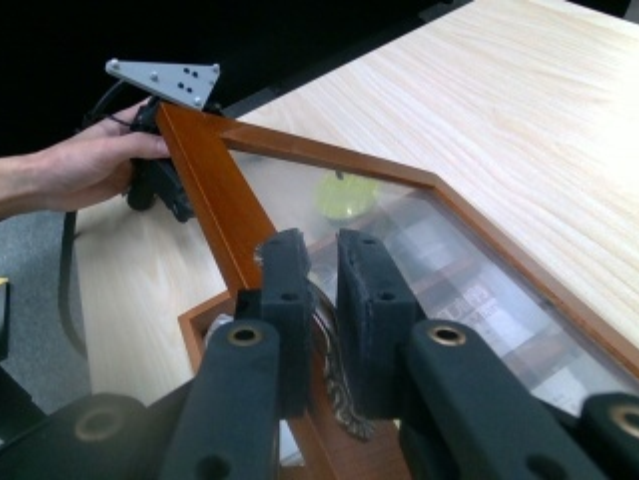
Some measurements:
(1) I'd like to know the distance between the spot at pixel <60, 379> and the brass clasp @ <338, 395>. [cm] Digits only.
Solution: 132.4
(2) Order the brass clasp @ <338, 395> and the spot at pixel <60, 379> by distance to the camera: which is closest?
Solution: brass clasp @ <338, 395>
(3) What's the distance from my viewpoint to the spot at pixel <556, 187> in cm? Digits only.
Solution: 35.6
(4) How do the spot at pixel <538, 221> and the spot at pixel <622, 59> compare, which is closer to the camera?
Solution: spot at pixel <538, 221>
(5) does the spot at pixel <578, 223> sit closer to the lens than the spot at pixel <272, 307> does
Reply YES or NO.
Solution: NO
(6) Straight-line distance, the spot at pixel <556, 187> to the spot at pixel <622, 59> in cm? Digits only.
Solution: 17.9
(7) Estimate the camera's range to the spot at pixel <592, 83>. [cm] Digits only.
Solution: 42.0
